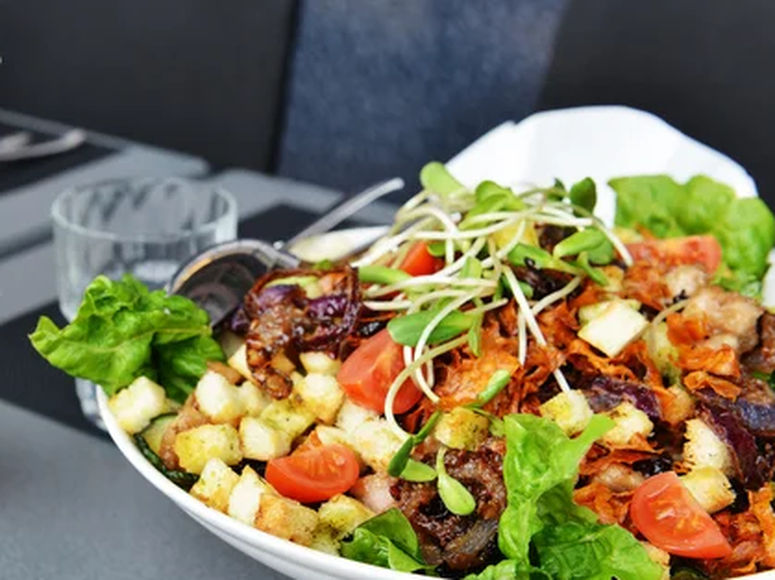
For a two-finger grasp, how wide is the grilled meat piece located at <298, 320>? (Unit: centimetres) Tell me briefly.
Best guess: 3.9 cm.
Estimate the actual length of the cherry tomato half located at <676, 519>. (Unit: centimetres) Tell me briefly.
Estimated 3.5 cm.
